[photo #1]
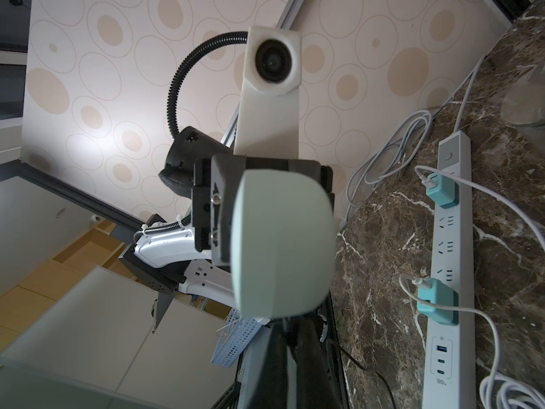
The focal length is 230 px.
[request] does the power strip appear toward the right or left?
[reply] Right
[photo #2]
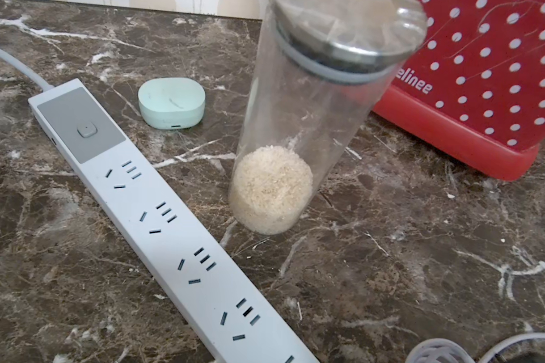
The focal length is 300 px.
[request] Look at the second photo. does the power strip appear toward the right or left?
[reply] Left
